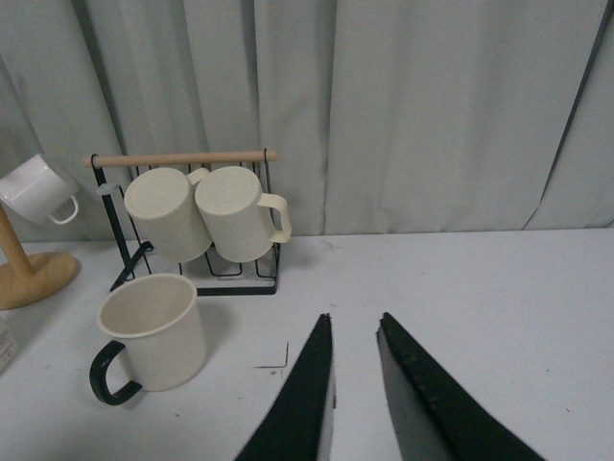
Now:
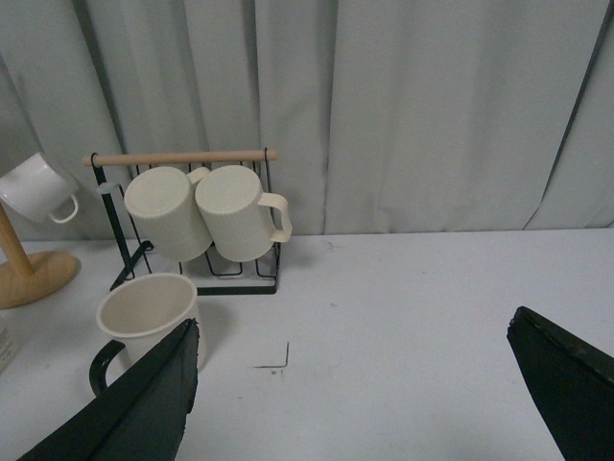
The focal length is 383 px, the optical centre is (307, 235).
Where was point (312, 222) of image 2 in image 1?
[311, 222]
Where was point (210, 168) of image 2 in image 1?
[210, 169]
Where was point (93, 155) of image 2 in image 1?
[93, 156]
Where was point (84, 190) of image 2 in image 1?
[84, 191]
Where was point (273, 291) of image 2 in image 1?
[273, 291]
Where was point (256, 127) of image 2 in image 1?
[256, 128]
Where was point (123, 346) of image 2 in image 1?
[123, 346]
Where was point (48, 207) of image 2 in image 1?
[48, 208]
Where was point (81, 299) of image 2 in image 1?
[81, 299]
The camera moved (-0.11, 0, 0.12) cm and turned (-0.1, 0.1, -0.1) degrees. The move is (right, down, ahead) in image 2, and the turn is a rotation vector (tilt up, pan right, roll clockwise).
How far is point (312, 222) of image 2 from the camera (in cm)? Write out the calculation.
Same point in image 1: (311, 222)
Lens distortion: small
Without the rotation = (311, 222) rotated by (0.1, -0.1, 0.1) degrees = (310, 221)
Shift in x = 310 - 312 = -2 px, too small to triangulate
Estimated depth ≈ 61.9 cm
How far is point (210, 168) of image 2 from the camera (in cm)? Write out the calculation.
Same point in image 1: (210, 169)
Lens distortion: small
Without the rotation = (210, 169) rotated by (0.1, -0.1, 0.1) degrees = (209, 168)
Shift in x = 209 - 210 = -1 px, too small to triangulate
Estimated depth ≈ 50.4 cm
